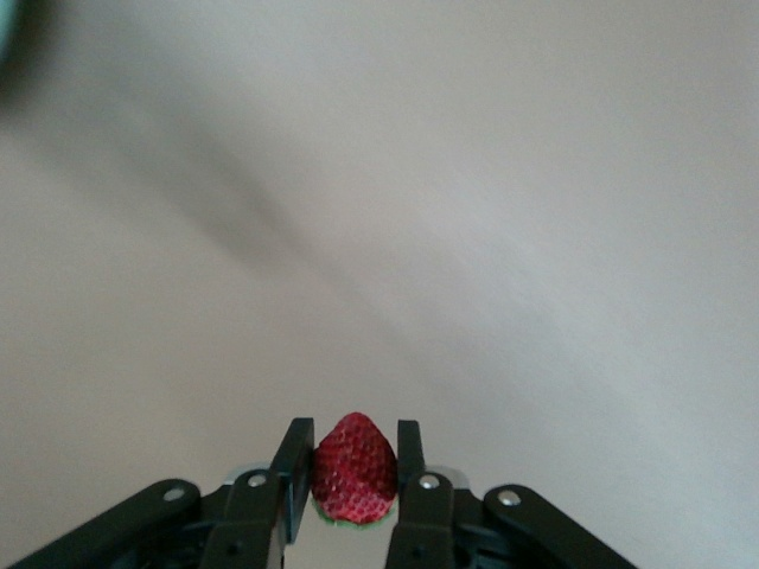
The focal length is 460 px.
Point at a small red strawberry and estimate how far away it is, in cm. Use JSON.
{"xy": [354, 477], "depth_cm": 13.5}
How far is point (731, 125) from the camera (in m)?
0.274
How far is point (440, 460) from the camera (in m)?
0.346
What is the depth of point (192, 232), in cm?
27.5
